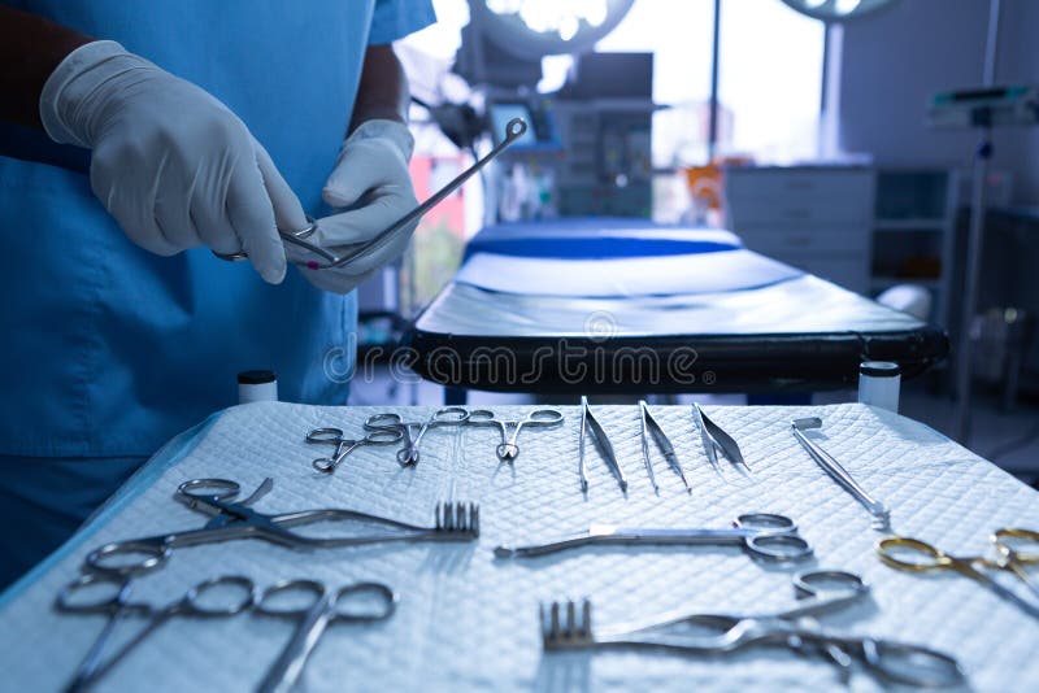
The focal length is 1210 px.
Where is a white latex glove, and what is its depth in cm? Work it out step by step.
Position in the image: (170, 158)
Edge pixels: (59, 68), (285, 257)
Size in the image = √((285 - 59)² + (257 - 68)²) = 295 px
Physical size ≈ 17.9 cm
Distance = focal length × physical size / size in the image = 1210 × 17.9 / 295 = 73.4 cm
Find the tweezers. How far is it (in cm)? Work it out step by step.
Position in the image: (599, 444)
Edge pixels: (581, 397), (621, 489)
Size in the image = √((621 - 581)² + (489 - 397)²) = 100 px
Physical size ≈ 6.0 cm
Distance = focal length × physical size / size in the image = 1210 × 6.0 / 100 = 72.6 cm
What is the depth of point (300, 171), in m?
0.920
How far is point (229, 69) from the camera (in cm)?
86.3
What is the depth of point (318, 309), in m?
0.943
